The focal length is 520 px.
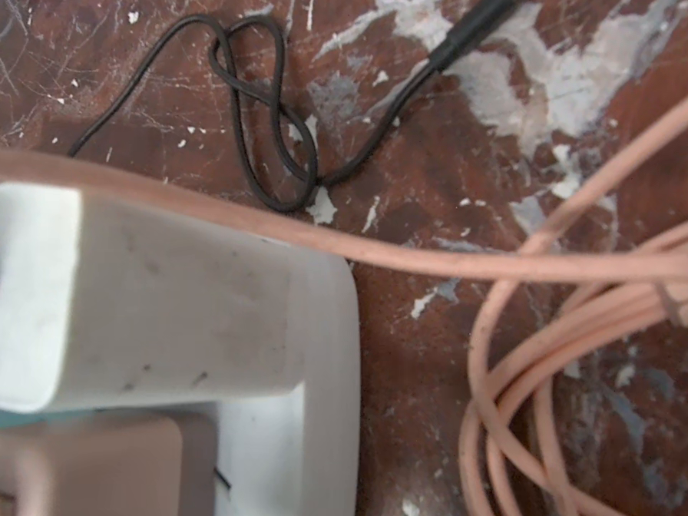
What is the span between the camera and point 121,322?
0.241 feet

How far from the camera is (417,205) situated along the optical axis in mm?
139

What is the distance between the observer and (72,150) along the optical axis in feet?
0.728

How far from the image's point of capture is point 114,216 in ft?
0.240

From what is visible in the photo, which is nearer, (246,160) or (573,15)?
(573,15)

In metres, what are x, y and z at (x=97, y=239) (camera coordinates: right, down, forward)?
(-0.034, -0.002, 0.070)

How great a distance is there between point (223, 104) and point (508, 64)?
0.316 ft

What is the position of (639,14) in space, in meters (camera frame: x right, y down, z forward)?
(0.065, -0.050, 0.118)

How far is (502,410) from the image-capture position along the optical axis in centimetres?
11.1

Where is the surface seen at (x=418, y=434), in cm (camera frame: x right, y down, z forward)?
(1.8, 4.2, 13.1)

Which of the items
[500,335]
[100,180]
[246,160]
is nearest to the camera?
[100,180]

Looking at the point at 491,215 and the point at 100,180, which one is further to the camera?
the point at 491,215

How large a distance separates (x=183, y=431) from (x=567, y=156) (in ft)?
0.340

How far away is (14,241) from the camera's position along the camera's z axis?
74mm

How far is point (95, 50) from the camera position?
8.79 inches

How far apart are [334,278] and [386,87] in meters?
0.054

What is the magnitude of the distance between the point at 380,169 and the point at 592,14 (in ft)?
0.199

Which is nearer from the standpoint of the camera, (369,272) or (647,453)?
(647,453)

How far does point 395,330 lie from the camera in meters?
0.138

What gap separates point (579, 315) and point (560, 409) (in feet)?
0.074

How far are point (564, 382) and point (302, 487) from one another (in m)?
0.061

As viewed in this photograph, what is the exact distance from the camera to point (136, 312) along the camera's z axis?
0.076 meters

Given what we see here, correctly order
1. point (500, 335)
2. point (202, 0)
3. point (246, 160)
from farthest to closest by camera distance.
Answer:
point (202, 0) > point (246, 160) > point (500, 335)
